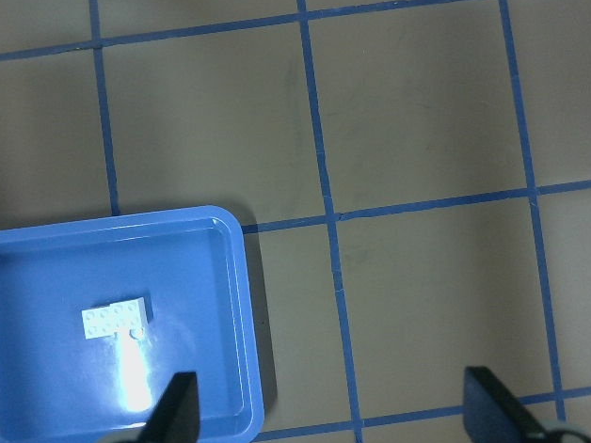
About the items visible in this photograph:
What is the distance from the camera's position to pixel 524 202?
0.507m

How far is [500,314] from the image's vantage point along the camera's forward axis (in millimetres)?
505

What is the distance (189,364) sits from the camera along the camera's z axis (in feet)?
1.649

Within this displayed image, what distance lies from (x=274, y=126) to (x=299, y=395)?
313 mm

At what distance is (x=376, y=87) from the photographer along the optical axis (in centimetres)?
50.8

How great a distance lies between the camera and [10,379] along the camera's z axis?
1.645 ft

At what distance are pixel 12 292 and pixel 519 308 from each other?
0.588m

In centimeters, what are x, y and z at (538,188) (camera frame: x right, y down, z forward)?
(28.6, -3.9, 50.7)

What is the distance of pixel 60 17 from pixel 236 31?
8.17 inches

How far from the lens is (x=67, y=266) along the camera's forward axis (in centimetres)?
50.4

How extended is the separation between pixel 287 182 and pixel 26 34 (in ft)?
1.157

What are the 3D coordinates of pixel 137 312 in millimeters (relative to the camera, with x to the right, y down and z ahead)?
(-177, 102, 490)

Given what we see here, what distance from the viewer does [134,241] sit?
50.4 cm

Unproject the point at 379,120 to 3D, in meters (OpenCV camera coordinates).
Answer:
(0.099, -0.118, 0.508)

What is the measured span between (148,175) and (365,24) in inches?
12.20

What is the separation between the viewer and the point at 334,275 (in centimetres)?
50.5

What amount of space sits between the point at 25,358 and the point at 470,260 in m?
0.526

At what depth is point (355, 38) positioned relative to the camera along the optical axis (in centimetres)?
50.9
